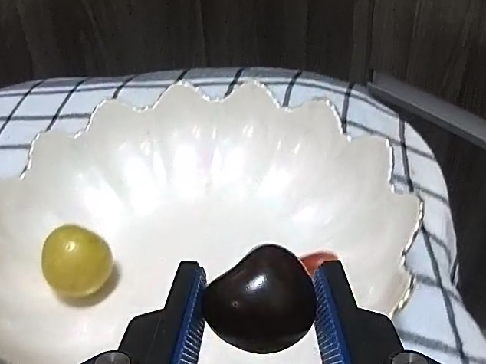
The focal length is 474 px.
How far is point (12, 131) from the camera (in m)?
0.46
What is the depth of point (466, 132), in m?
0.54
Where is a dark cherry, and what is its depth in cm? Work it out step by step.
Location: (259, 299)
Edge pixels: (221, 338), (307, 271)
Size in the image = √((307 - 221)² + (338 - 271)²) = 109 px
True size ≈ 2.7 cm
Distance = focal length × true size / size in the image = 474 × 2.7 / 109 = 11.7 cm
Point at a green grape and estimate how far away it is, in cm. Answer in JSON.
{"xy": [75, 261], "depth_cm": 27.0}
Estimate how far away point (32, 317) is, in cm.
26.2
